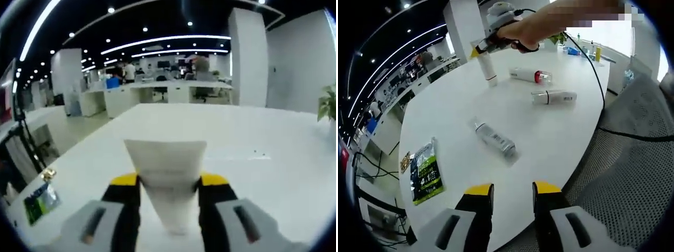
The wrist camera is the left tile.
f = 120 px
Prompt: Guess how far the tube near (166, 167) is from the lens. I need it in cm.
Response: 8.2 cm

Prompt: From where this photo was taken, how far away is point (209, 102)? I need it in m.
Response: 3.300 m

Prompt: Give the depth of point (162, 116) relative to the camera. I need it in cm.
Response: 66.5 cm

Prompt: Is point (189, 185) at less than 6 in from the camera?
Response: Yes

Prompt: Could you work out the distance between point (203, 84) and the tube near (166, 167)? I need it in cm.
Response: 239.6 cm

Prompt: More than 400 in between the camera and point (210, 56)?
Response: No

